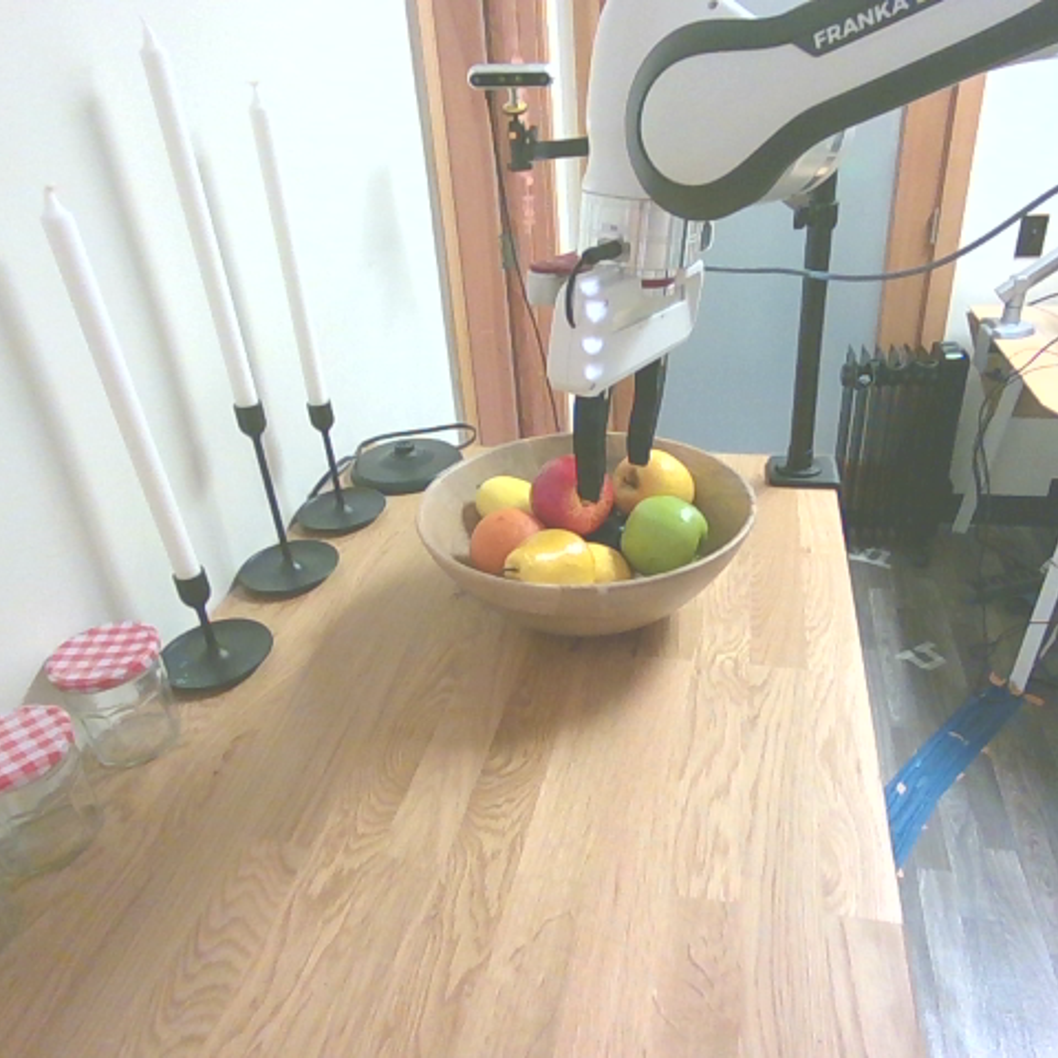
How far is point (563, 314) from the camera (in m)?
0.580
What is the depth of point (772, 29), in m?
0.436
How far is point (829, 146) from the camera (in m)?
0.523
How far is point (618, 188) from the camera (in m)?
0.585
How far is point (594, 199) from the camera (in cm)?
59.9
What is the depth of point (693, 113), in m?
0.456
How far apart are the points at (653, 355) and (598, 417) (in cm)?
7.8
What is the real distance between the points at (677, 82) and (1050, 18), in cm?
17.0
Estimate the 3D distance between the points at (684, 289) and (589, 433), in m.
0.155
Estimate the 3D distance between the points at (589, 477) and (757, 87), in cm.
30.4
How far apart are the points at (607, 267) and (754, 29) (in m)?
0.183
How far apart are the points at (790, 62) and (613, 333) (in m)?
0.205
